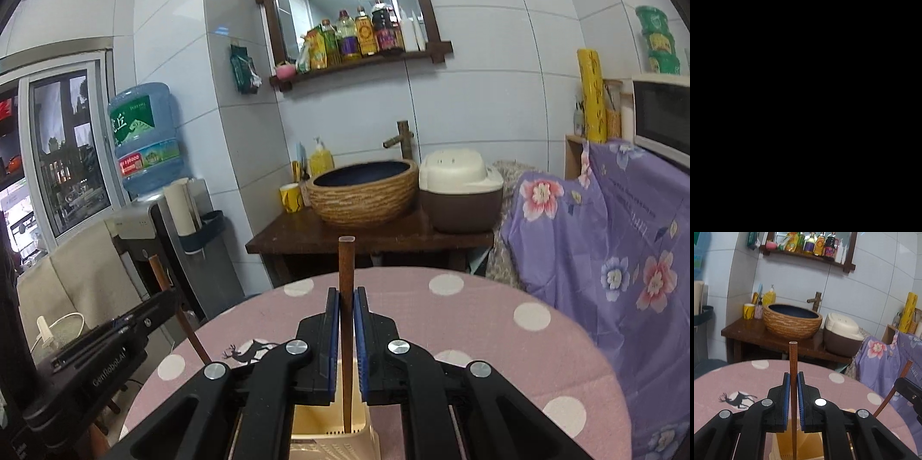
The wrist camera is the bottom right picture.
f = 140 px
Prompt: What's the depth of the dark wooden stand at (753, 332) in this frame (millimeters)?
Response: approx. 766 millimeters

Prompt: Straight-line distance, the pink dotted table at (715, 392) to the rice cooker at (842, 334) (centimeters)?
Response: approx. 60.5 centimeters

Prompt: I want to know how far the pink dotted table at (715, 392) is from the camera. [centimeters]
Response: approx. 32.0 centimeters

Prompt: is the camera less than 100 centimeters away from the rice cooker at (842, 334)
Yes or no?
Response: yes

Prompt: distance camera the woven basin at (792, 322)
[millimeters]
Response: approx. 707 millimeters

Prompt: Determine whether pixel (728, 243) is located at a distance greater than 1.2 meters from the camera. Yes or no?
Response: no

